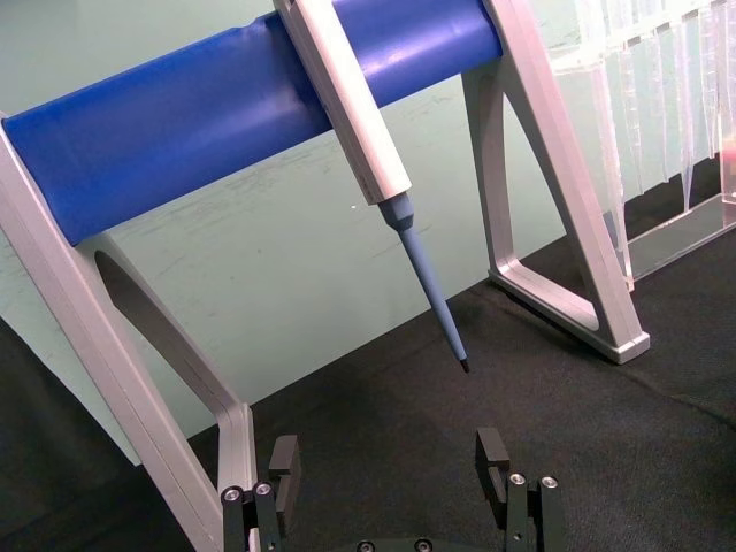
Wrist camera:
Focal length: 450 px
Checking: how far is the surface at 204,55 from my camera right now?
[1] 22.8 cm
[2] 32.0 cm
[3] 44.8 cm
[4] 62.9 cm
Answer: [1]
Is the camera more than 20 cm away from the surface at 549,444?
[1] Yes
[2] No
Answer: [1]
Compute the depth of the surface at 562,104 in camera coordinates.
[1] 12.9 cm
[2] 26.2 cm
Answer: [2]
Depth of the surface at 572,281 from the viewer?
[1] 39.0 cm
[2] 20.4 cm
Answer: [1]
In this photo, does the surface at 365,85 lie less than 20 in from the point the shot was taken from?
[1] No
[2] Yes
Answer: [2]
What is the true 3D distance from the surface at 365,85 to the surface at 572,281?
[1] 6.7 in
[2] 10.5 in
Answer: [2]
